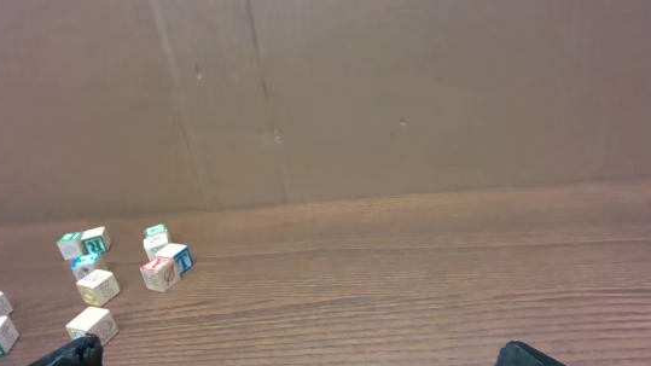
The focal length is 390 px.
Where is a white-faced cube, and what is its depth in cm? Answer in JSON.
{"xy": [97, 285], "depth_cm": 45.4}
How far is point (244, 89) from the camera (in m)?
0.58
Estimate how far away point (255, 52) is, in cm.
55.8
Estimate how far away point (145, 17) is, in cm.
56.3
